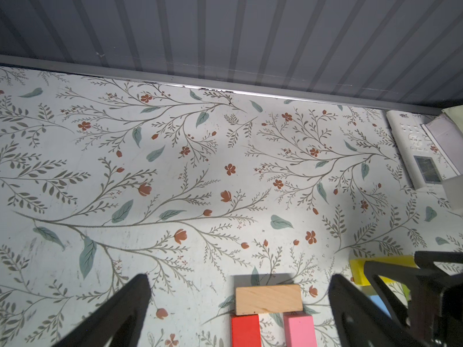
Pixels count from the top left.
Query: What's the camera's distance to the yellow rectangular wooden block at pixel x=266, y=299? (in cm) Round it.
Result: 21
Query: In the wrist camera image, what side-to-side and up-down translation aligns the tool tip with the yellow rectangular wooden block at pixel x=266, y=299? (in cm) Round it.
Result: 3 right / 12 down
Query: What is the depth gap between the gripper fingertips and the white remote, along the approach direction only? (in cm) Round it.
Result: 28
